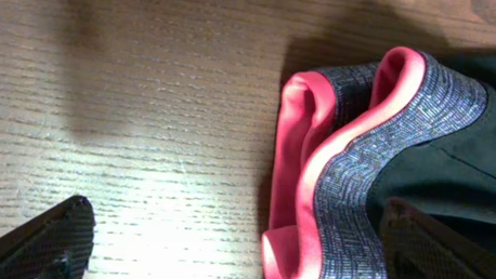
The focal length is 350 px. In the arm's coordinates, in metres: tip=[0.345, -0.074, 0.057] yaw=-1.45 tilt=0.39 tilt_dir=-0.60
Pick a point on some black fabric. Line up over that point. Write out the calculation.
Black fabric: pixel (487, 177)
Spot straight below the gripper: (191, 141)
Error right in the picture ≈ 0.161 m
Error up in the picture ≈ -0.029 m
Picture right, in the arm's axes = (cos(yaw), sin(yaw)) = (cos(-1.45), sin(-1.45)) = (0.121, -0.993)
Picture up, in the arm's axes = (-sin(yaw), cos(yaw)) = (0.993, 0.121)
Move = error right * picture right + error up * picture up = 0.161 * (0.121, -0.993) + (-0.029) * (0.993, 0.121) = (-0.009, -0.163) m
New position = tip + move = (0.345, -0.074) + (-0.009, -0.163) = (0.336, -0.237) m
Distance to move = sqrt((-0.009)^2 + (-0.163)^2) = 0.163 m
Lined up before the move (within 0.02 m)? 0.163 >= 0.02, so no
